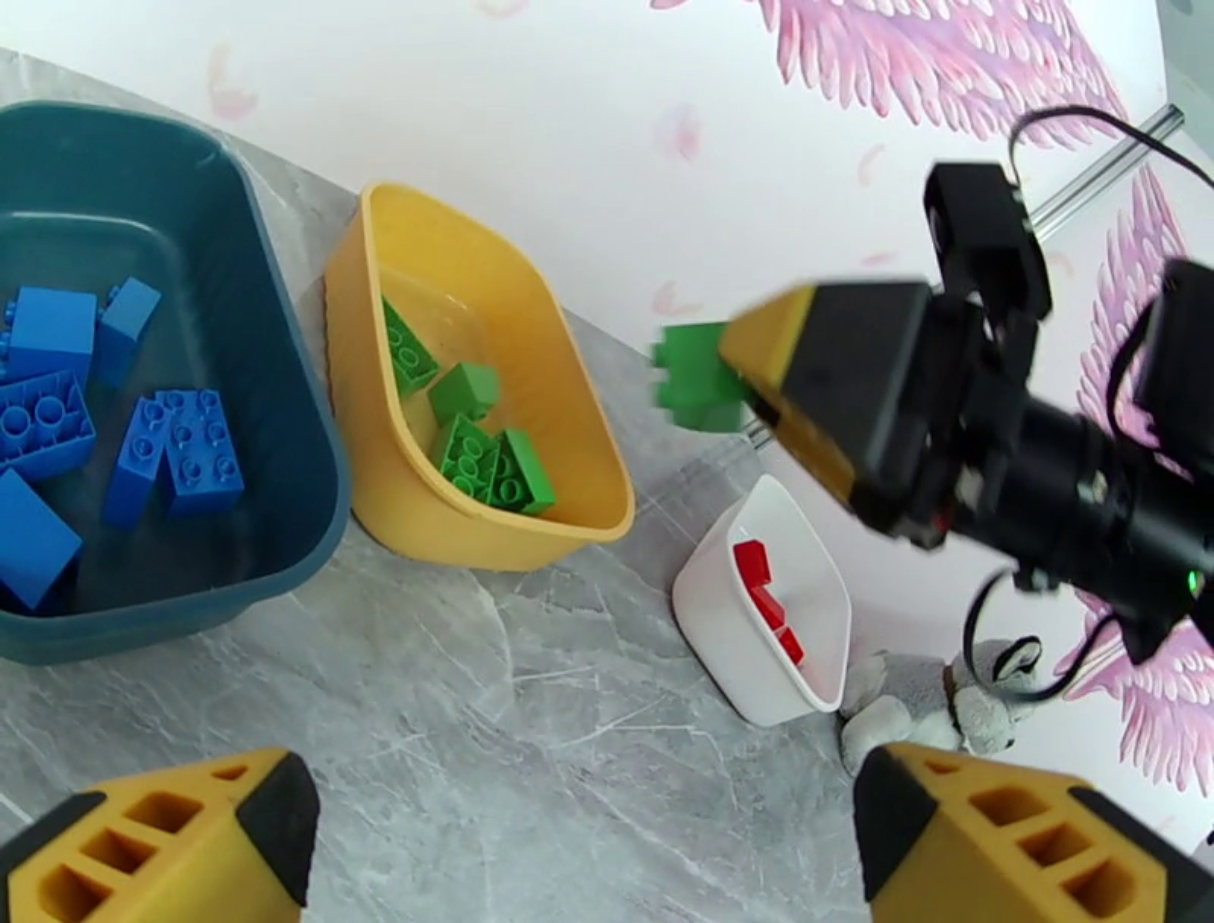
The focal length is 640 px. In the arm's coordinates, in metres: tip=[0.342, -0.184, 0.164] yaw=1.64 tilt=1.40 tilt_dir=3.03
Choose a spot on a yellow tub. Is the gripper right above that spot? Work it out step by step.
Yellow tub: pixel (462, 286)
Spot straight below the gripper: (265, 863)
Offset right in the image: about 0.003 m
Offset up in the image: about 0.388 m
Image right, in the arm's axes = (cos(yaw), sin(yaw)) = (cos(1.64), sin(1.64)) = (-0.069, 0.998)
Image up, in the arm's axes = (-sin(yaw), cos(yaw)) = (-0.998, -0.069)
Move = offset right * image right + offset up * image up = 0.003 * (-0.069, 0.998) + 0.388 * (-0.998, -0.069) = (-0.387, -0.024) m
New position = tip + move = (0.342, -0.184) + (-0.387, -0.024) = (-0.045, -0.208) m
Distance to move = sqrt((-0.387)^2 + (-0.024)^2) = 0.388 m
Lined up (within 0.02 m)? 0.388 >= 0.02, so no
